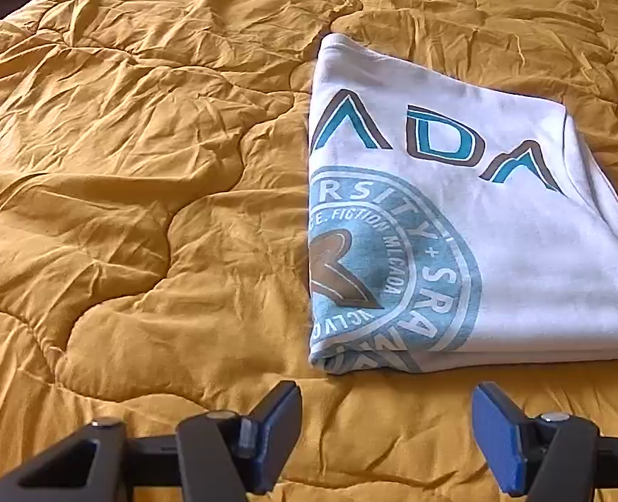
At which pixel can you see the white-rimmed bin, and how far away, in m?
I can't see the white-rimmed bin here.
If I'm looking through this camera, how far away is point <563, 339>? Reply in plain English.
I'd estimate 0.285 metres.
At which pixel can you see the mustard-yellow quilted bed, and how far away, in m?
<90, 199>, 0.348 metres
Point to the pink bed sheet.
There isn't a pink bed sheet in this view.
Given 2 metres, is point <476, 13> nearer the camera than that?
yes
